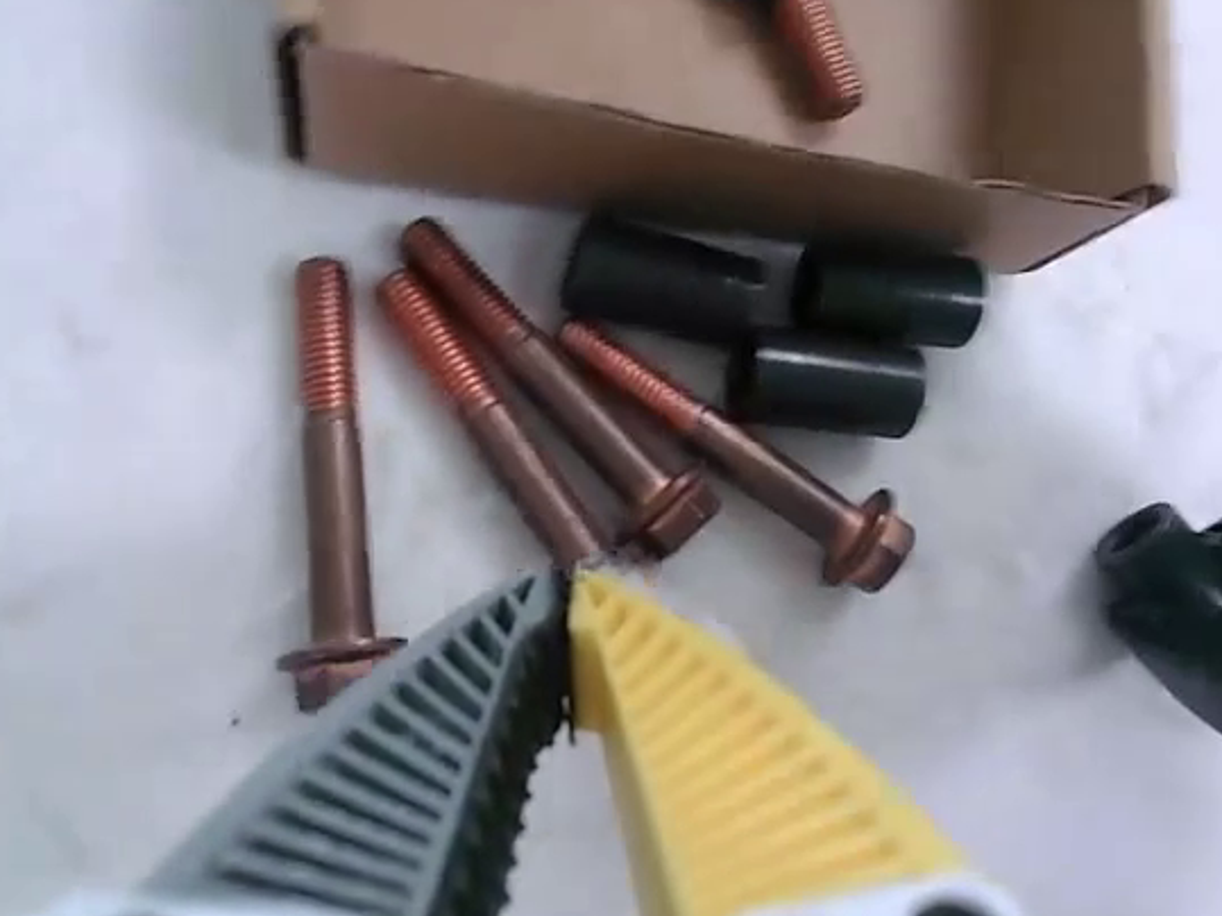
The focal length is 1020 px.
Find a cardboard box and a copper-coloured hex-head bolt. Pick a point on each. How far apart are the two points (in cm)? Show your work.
Cardboard box: pixel (486, 37), depth ≈ 20.5 cm
Copper-coloured hex-head bolt: pixel (674, 506), depth ≈ 18.2 cm
Offset in the image plane ≈ 9.9 cm
Depth offset = 20.5 - 18.2 = 2.3 cm
Straight-line distance = sqrt(offset in the image plane^2 + depth offset^2) = sqrt(9.9^2 + 2.3^2) = 10.2 cm
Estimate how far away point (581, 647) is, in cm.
12.0
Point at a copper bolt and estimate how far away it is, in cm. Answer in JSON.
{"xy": [803, 21], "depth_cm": 21.7}
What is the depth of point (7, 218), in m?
0.175
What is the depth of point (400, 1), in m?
0.202
